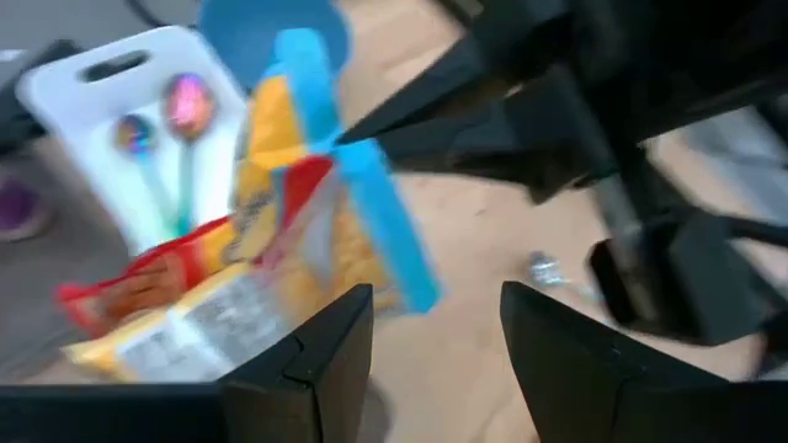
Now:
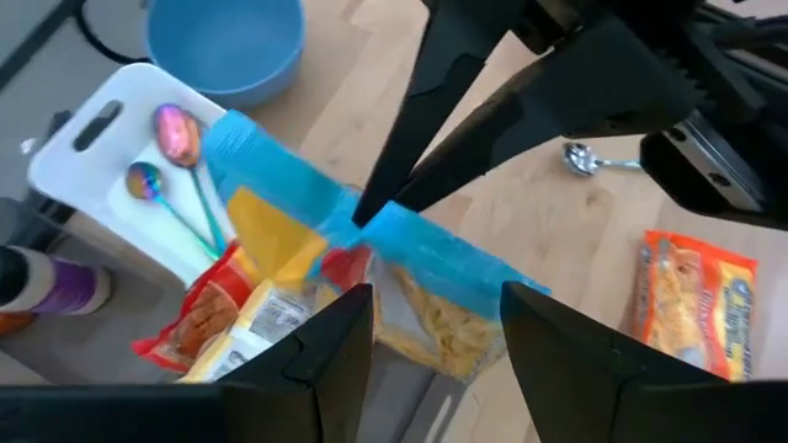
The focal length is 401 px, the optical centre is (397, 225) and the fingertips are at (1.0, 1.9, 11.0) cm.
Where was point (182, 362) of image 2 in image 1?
[100, 324]
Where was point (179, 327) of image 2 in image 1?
[114, 288]
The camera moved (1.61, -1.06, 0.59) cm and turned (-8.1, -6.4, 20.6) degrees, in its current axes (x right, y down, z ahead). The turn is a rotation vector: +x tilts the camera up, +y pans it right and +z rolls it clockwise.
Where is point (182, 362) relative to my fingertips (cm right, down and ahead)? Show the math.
Match in image 1: (100, 324)
Lens distortion: small
With the camera's turn undone = (100, 324) rotated by (8.1, 6.4, -20.6) degrees = (211, 342)
Parallax in x = 211 - 182 = 29 px
Pixels from centre = 211 - 397 = -186 px
Depth = (focal length * move right - pixels from centre * move ahead) / parallax = (401 * 1.61 - (-186) * 0.59) / 29 = (645.61 - (-109.74)) / 29 = 755.35 / 29 = 26.0 cm
Right of the camera = (x - centre x) * depth / focal length = (182 - 397) * 26.0 / 401 = -13.9 cm
Down from the camera = (y - centre y) * depth / focal length = (362 - 225) * 26.0 / 401 = 8.9 cm
Offset = (right, down, depth) - fingertips = (-13.9, 8.9, 26.0) - (1.0, 1.9, 11.0) = (-14.9, 7.0, 15.0) cm
Would closing now pinch that exact spot? no
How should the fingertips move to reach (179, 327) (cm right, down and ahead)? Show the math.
Match in image 1: (114, 288)
Lens distortion: small
With the camera's turn undone = (114, 288) rotated by (8.1, 6.4, -20.6) degrees = (208, 309)
Parallax in x = 208 - 179 = 29 px
Pixels from centre = 208 - 397 = -189 px
Depth = (focal length * move right - pixels from centre * move ahead) / parallax = (401 * 1.61 - (-189) * 0.59) / 29 = (645.61 - (-111.51)) / 29 = 757.12 / 29 = 26.1 cm
Right of the camera = (x - centre x) * depth / focal length = (179 - 397) * 26.1 / 401 = -14.2 cm
Down from the camera = (y - centre y) * depth / focal length = (327 - 225) * 26.1 / 401 = 6.6 cm
Offset = (right, down, depth) - fingertips = (-14.2, 6.6, 26.1) - (1.0, 1.9, 11.0) = (-15.2, 4.7, 15.1) cm
Would closing now pinch that exact spot? no
